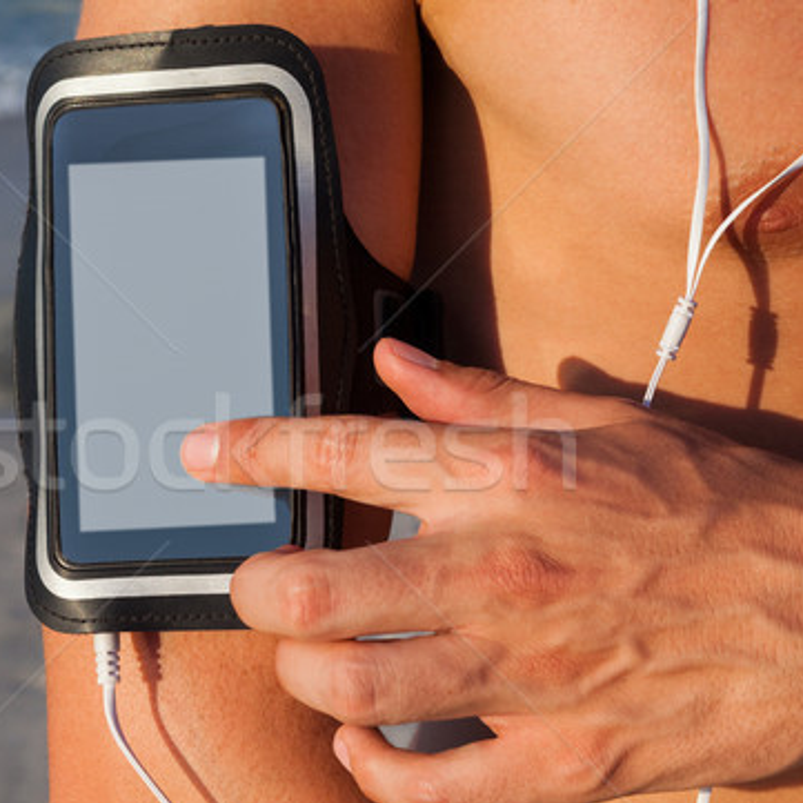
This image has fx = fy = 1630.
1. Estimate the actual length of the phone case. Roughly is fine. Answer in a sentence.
Measured end to end, the phone case is approximately 16 cm.
